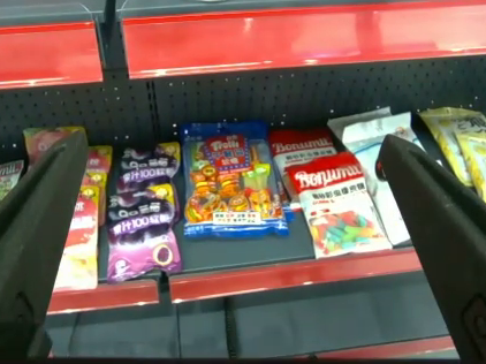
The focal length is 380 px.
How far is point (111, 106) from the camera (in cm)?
68.8
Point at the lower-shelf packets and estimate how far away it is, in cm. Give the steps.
Position in the image: (232, 180)
Edge pixels: (185, 180), (276, 178)
Apparent size = sqrt((276 - 185)^2 + (180 - 178)^2) = 91 px
Physical size ≈ 15.7 cm
Distance from the camera = focal length * physical size / apparent size = 380 * 15.7 / 91 = 65.6 cm
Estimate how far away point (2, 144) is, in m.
0.73
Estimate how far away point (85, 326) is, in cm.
76.3
